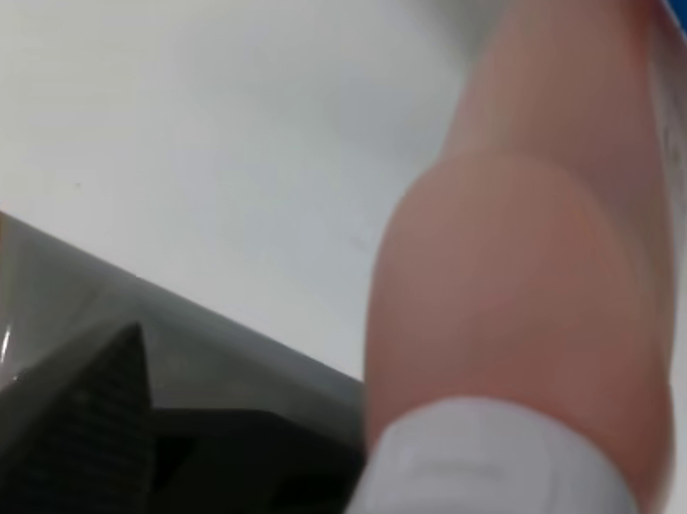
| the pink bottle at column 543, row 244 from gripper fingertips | 3 cm |
